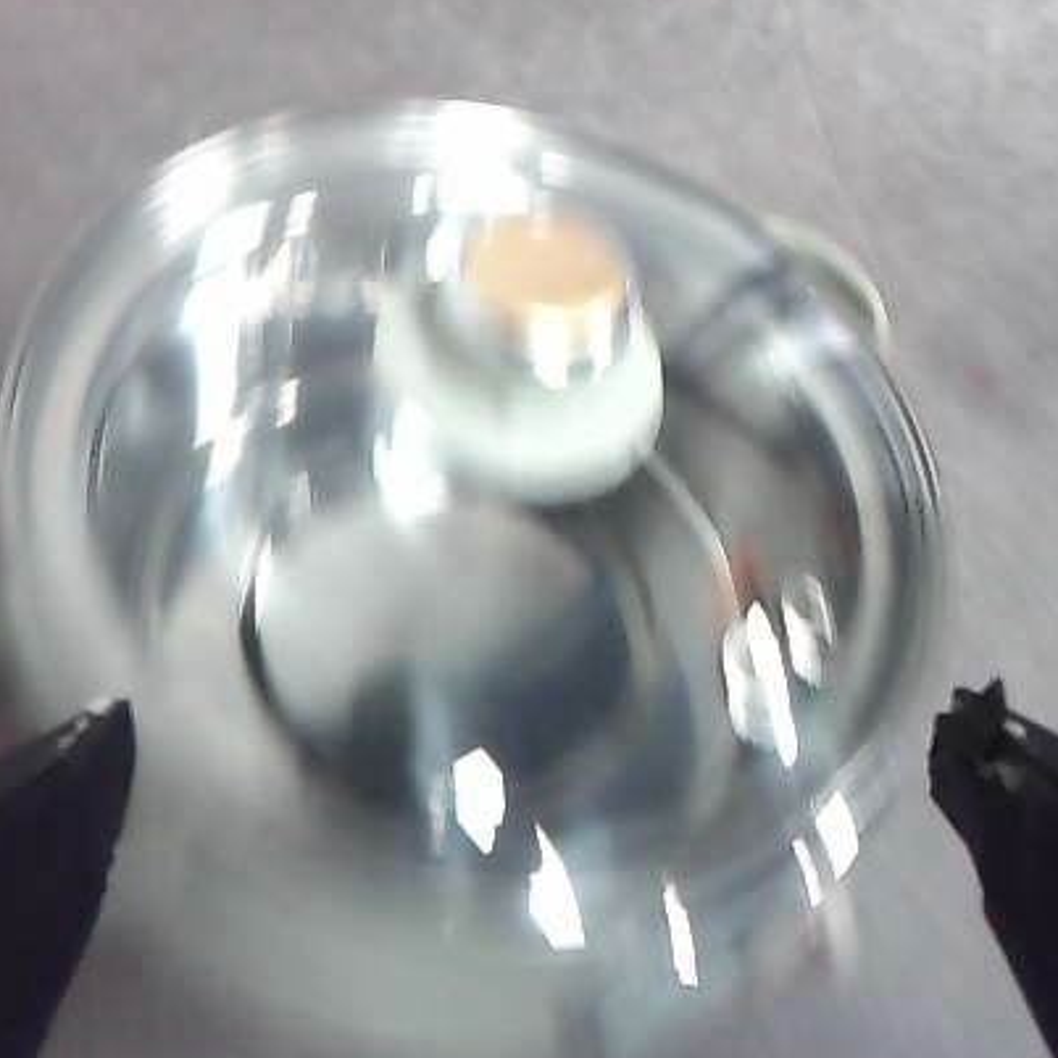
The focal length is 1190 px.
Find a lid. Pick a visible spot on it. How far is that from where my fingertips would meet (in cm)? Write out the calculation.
Where the fingertips would meet: pixel (539, 734), depth: about 13.3 cm
Lid: pixel (390, 635), depth: about 39.8 cm
Forward = object depth - fingertip depth = 39.8 - 13.3 = 26.5 cm
Right of the fingertips: about -5.0 cm
Down from the fingertips: about 2.1 cm
Straight-line distance = sqrt(forward^2 + right^2 + down^2) = sqrt(26.5^2 + (-5.0)^2 + 2.1^2) = 27.0 cm
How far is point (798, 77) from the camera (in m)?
0.682
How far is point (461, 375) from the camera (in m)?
0.279
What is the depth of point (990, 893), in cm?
12.1
